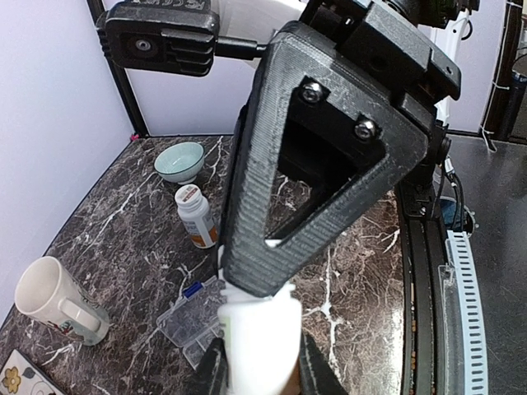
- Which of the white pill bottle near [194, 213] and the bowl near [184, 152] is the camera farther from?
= bowl
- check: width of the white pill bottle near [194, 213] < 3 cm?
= no
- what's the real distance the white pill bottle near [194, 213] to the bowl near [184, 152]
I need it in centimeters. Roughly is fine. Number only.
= 24
